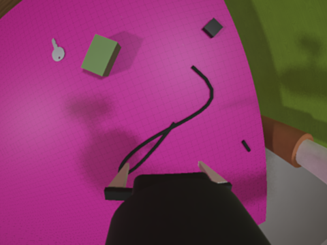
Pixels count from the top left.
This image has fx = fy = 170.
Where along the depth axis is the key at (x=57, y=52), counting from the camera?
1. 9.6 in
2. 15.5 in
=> 1
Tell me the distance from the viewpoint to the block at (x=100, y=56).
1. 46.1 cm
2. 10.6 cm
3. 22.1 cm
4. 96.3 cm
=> 3
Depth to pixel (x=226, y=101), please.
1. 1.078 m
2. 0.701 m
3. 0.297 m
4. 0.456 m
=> 3
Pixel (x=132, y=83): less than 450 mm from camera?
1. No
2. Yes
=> 2
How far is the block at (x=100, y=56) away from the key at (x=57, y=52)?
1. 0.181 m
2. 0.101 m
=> 2
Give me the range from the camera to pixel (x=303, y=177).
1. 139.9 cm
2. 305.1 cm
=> 1
